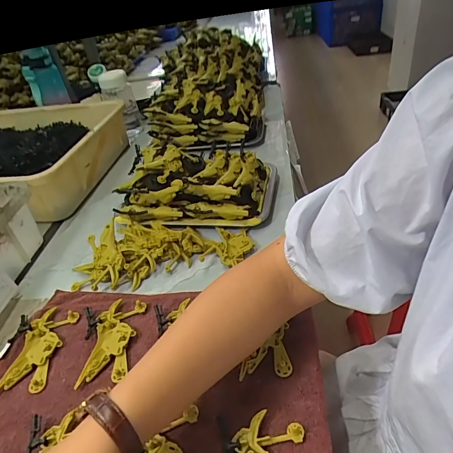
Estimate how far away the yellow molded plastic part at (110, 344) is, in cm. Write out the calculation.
Opposite edges: (145, 303), (74, 389)
Physical size: about 12.4 cm
Apparent size = sqrt((145 - 74)^2 + (389 - 303)^2) = 112 px
Focal length: about 360 px
Distance from the camera = focal length * physical size / apparent size = 360 * 12.4 / 112 = 39.9 cm
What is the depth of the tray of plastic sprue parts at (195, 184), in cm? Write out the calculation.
Opposite edges: (113, 191), (271, 202)
Physical size: about 25.9 cm
Apparent size = sqrt((271 - 113)^2 + (202 - 191)^2) = 158 px
Distance from the camera = focal length * physical size / apparent size = 360 * 25.9 / 158 = 59.0 cm
